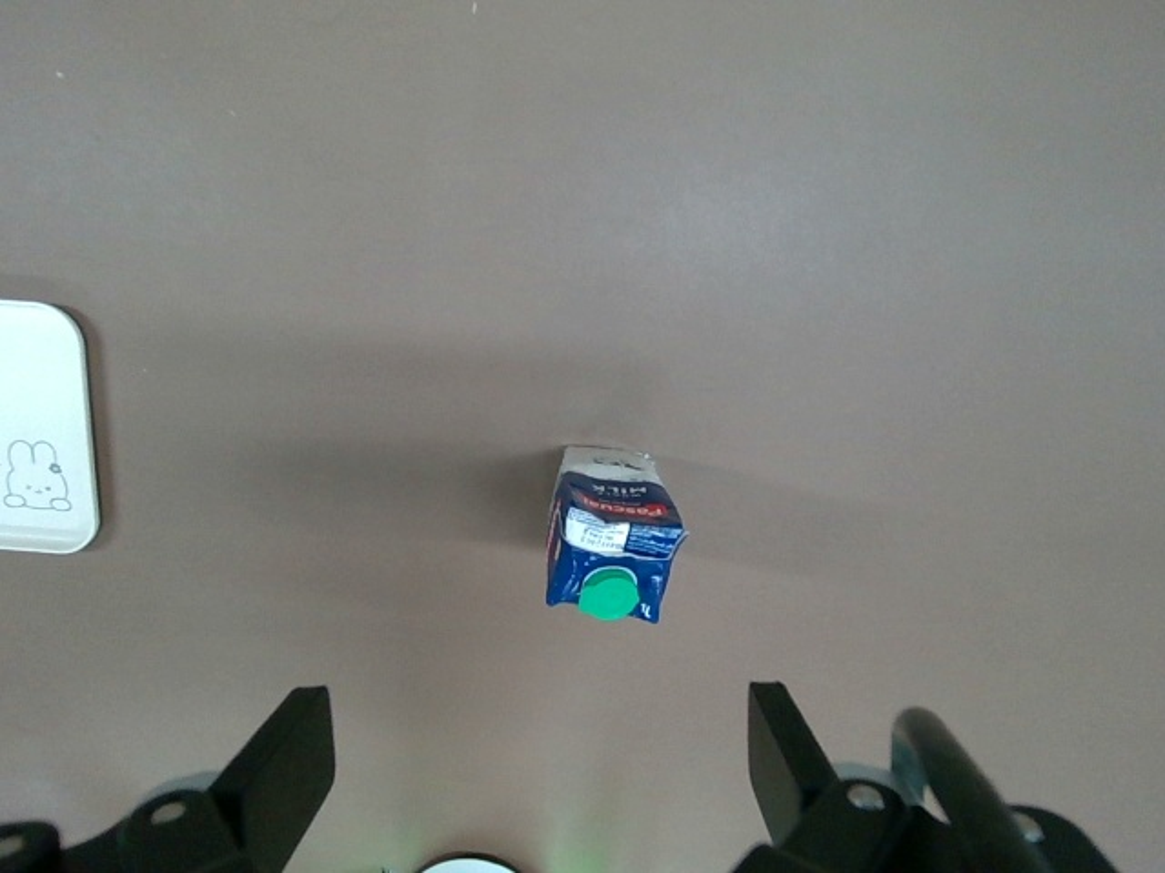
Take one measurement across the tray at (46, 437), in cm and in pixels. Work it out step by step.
Real size: about 21.9 cm
Edge pixels: (50, 306), (50, 551)
Size in the image = 551 - 306 = 245 px
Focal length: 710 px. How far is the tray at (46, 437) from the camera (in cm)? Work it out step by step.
Depth = focal length * real size / size in the image = 710 * 21.9 / 245 = 63.5 cm
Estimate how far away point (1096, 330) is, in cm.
55.8
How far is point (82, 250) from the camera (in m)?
0.57
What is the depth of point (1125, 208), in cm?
53.7
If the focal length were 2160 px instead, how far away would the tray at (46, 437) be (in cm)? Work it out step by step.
Depth = focal length * real size / size in the image = 2160 * 21.9 / 245 = 193.1 cm
